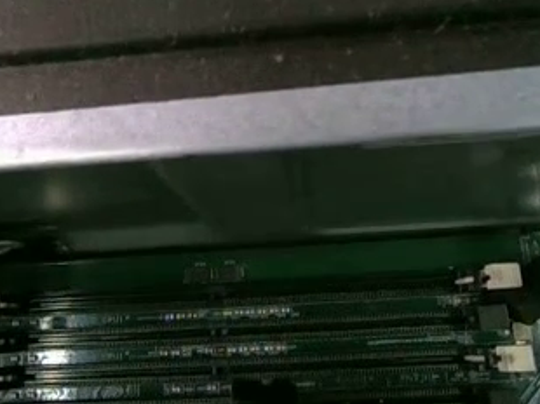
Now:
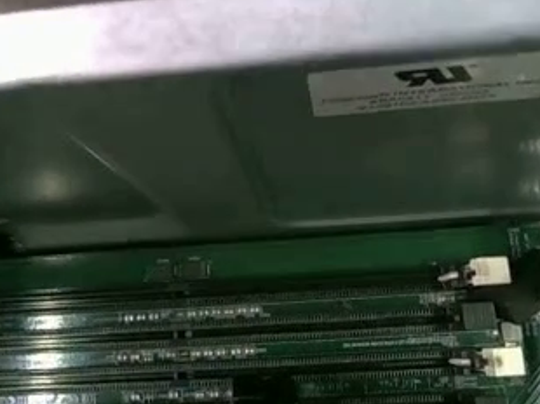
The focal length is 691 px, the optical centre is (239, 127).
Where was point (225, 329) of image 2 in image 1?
[259, 328]
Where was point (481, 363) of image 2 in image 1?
[495, 359]
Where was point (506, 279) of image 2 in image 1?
[517, 283]
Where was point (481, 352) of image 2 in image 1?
[495, 350]
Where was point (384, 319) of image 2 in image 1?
[404, 319]
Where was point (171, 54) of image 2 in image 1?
[294, 134]
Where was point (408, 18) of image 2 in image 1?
[471, 110]
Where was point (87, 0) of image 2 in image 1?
[229, 92]
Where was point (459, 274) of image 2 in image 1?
[474, 278]
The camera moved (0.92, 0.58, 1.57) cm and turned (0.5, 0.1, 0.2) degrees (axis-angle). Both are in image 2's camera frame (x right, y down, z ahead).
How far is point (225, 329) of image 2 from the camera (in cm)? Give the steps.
In image 1: (259, 328)
Lens distortion: small
Without the rotation = (259, 328) rotated by (-0.5, -0.1, -0.2) degrees = (259, 334)
Parallax in x = 259 - 225 = 34 px
Pixels from centre = 259 - 239 = 20 px
Depth = (focal length × move right - pixels from centre × move ahead) / parallax = (691 × 0.92 - 20 × 1.57) / 34 = (635.72 - 31.4) / 34 = 604.32 / 34 = 17.8 cm
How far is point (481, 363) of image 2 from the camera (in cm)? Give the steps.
In image 1: (495, 359)
Lens distortion: small
Without the rotation = (495, 359) rotated by (-0.5, -0.1, -0.2) degrees = (495, 365)
Parallax in x = 495 - 481 = 14 px
Pixels from centre = 495 - 239 = 256 px
Depth = (focal length × move right - pixels from centre × move ahead) / parallax = (691 × 0.92 - 256 × 1.57) / 14 = (635.72 - 401.92) / 14 = 233.8 / 14 = 16.7 cm
